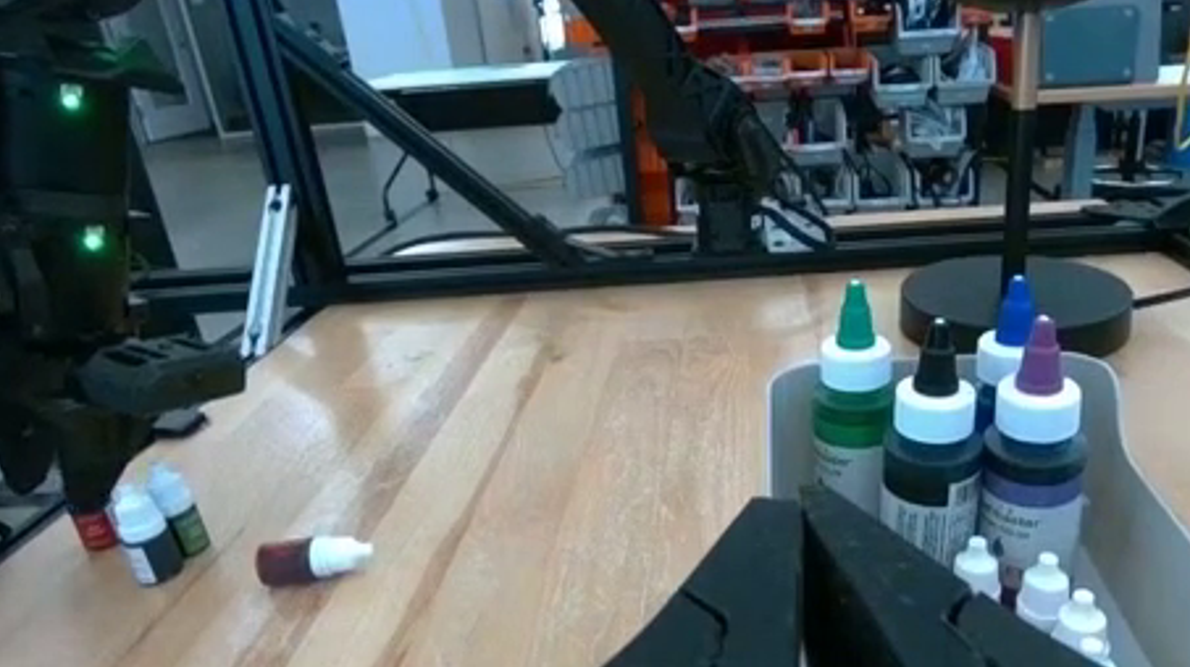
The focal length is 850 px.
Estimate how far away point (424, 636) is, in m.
0.344
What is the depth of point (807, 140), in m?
2.131
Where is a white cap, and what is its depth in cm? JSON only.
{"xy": [1044, 589], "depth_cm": 28.1}
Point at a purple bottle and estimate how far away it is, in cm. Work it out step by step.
Position in the image: (1033, 445)
Edges: (1024, 569), (1047, 318)
Size in the image = √((1047 - 1024)² + (569 - 318)²) = 252 px
Actual size ≈ 8.8 cm
Depth = focal length × actual size / size in the image = 850 × 8.8 / 252 = 29.7 cm
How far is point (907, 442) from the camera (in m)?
0.294
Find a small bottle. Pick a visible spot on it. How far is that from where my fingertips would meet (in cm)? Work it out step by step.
Where the fingertips would meet: pixel (795, 514), depth ≈ 10.9 cm
Small bottle: pixel (169, 489), depth ≈ 39.6 cm
Ahead = object depth - fingertip depth = 39.6 - 10.9 = 28.7 cm
Right of the fingertips ≈ -26.6 cm
Down from the fingertips ≈ 3.8 cm
Total distance = √(ahead² + right² + down²) = √(28.7² + (-26.6)² + 3.8²) = 39.3 cm
